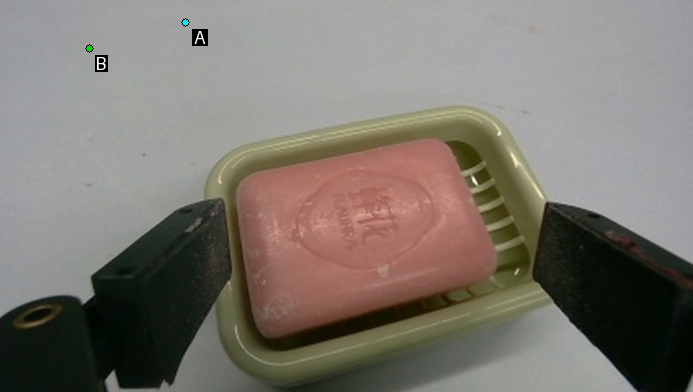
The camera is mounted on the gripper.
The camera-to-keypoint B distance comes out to 7.7 in.
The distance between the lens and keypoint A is 8.2 in.
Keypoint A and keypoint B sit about 2.1 in from each other.
